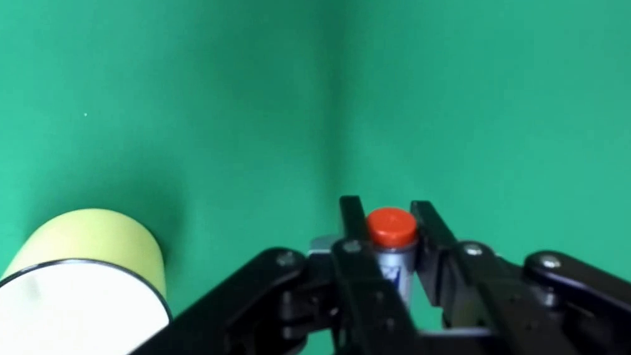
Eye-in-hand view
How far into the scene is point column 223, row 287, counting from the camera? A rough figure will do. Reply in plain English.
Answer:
The estimated depth of point column 223, row 287 from the camera is 11 cm.
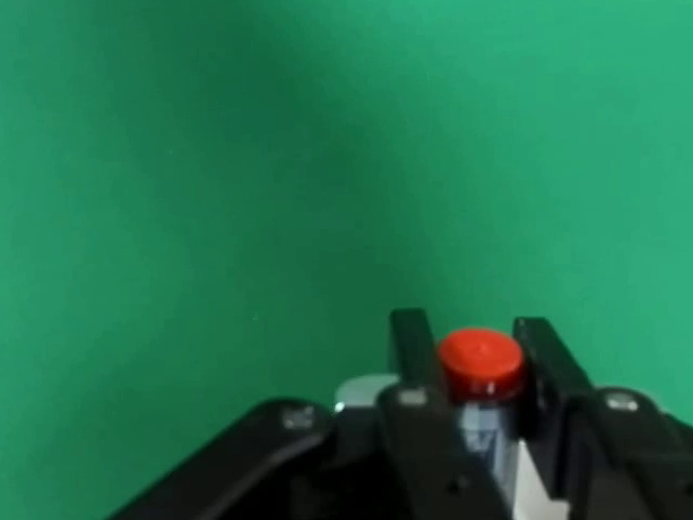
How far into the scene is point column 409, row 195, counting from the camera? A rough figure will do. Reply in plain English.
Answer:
The estimated depth of point column 409, row 195 from the camera is 29 cm.
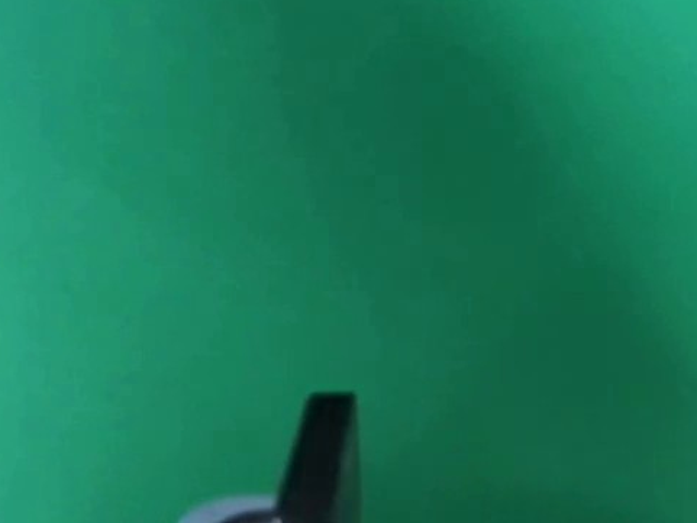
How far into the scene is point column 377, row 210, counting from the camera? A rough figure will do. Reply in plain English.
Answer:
The estimated depth of point column 377, row 210 from the camera is 29 cm.
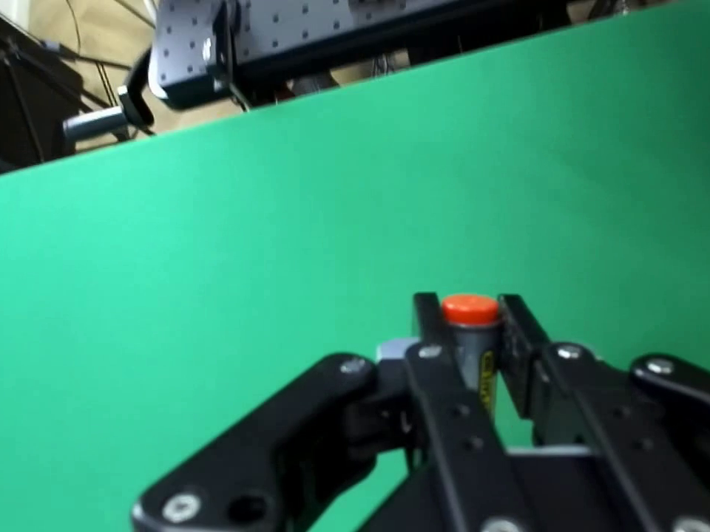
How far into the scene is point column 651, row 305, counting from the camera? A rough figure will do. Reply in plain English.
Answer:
The estimated depth of point column 651, row 305 from the camera is 32 cm.
